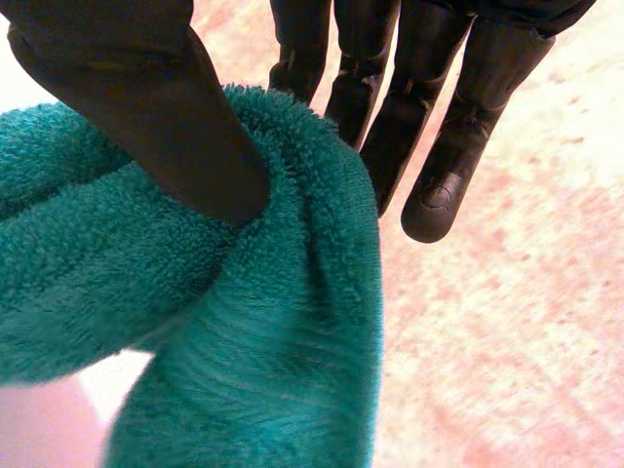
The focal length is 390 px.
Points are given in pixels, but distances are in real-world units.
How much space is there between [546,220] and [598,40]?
27.3 centimetres

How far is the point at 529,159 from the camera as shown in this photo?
0.559 metres

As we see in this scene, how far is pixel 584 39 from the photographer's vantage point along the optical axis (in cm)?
55.5

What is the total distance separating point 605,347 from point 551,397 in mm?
97

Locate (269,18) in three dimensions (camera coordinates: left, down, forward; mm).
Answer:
(75, -409, 734)

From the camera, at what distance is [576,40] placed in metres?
0.558

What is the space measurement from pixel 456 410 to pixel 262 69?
0.661m

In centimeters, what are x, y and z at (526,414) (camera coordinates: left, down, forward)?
(-29.9, 25.2, 52.1)

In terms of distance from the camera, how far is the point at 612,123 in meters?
0.532

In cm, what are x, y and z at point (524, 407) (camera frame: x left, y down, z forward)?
(-29.6, 24.2, 52.3)

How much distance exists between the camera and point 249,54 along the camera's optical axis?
737 mm

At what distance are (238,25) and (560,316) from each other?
749 mm

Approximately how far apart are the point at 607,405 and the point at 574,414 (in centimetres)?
4.1

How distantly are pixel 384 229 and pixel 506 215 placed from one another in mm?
178

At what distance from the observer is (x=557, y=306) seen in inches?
20.70

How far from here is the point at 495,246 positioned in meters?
0.559

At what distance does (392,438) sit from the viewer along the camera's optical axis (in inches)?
22.42

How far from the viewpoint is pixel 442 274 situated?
577 millimetres
